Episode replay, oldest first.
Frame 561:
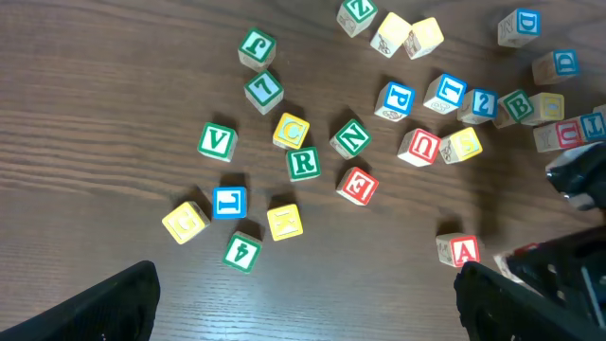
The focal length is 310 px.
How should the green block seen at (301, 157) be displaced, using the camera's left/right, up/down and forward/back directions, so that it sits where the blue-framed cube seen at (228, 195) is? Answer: left by 7 cm / down by 4 cm / back by 1 cm
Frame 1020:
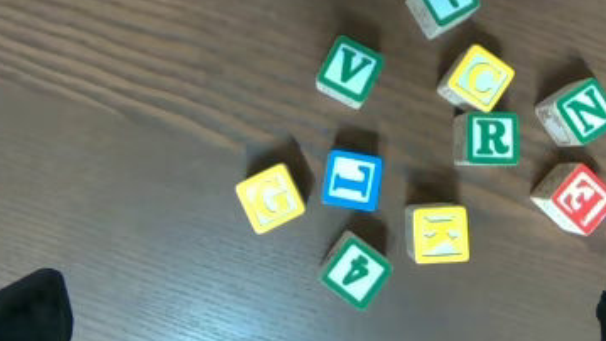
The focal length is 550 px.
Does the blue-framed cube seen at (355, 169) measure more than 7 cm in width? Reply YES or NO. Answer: NO
